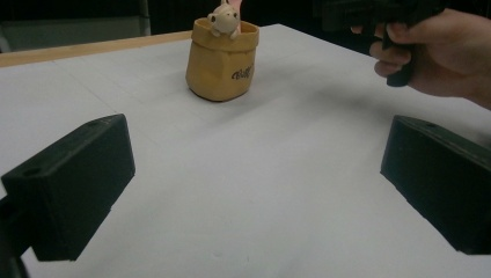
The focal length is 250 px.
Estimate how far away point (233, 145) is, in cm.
23.7
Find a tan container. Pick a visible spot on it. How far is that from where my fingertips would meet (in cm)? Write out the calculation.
Where the fingertips would meet: pixel (256, 128), depth ≈ 10.8 cm
Tan container: pixel (222, 56), depth ≈ 26.6 cm
Forward = object depth − fingertip depth = 26.6 − 10.8 = 15.8 cm
Right of the fingertips ≈ -2.9 cm
Down from the fingertips ≈ -8.3 cm
Total distance = √(forward² + right² + down²) = √(15.8² + (-2.9)² + (-8.3)²) = 18.1 cm
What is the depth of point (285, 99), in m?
0.33
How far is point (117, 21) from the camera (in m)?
1.56
